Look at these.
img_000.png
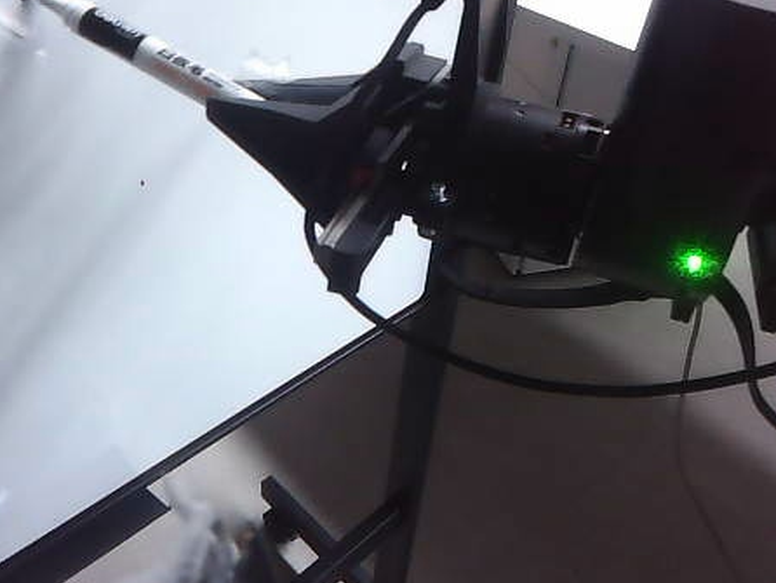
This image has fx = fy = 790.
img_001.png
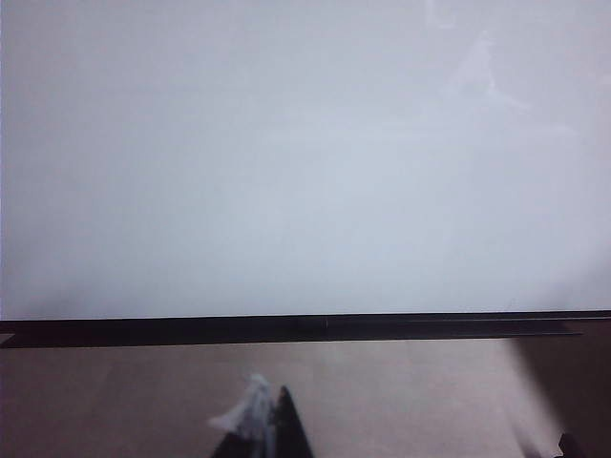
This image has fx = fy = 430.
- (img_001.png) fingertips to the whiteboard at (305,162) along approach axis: 31cm
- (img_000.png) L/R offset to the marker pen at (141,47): left: 6cm
